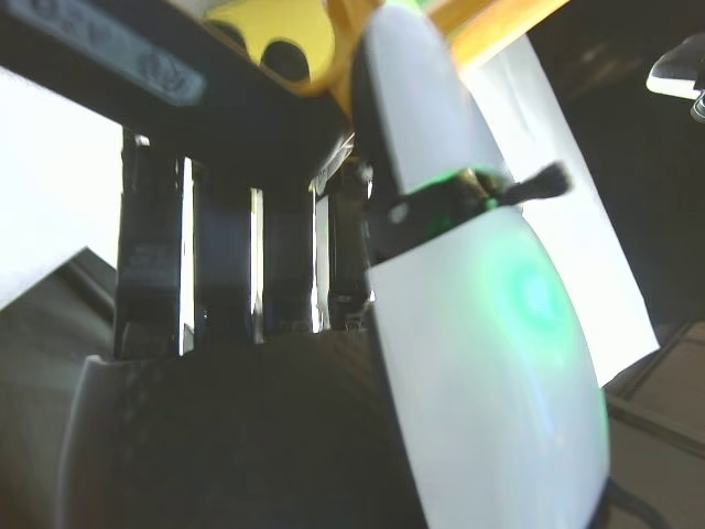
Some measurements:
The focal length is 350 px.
(1) Which lies at the greater depth: the spot at pixel 105,287 or the spot at pixel 615,417?
A: the spot at pixel 105,287
B: the spot at pixel 615,417
Solution: B
(2) Distance between the spot at pixel 105,287 and the spot at pixel 615,417 please
A: 127.2 cm
B: 205.7 cm
Solution: B
